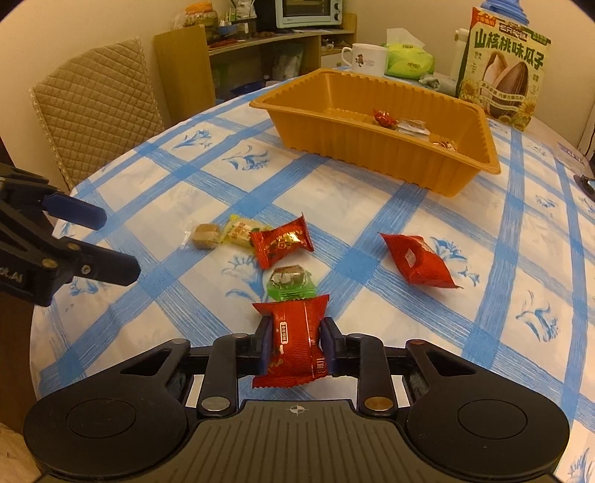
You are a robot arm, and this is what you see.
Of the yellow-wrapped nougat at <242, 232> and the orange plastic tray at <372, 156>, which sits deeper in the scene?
the orange plastic tray
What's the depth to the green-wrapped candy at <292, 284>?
about 0.156 metres
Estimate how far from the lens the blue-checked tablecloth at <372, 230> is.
about 0.240 metres
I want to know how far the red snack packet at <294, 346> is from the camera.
about 0.129 metres
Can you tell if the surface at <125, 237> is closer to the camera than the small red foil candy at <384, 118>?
yep
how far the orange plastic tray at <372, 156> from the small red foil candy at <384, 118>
about 0.133 metres
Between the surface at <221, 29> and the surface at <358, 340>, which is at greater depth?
the surface at <221, 29>
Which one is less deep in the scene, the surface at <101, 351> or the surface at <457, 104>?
the surface at <101, 351>
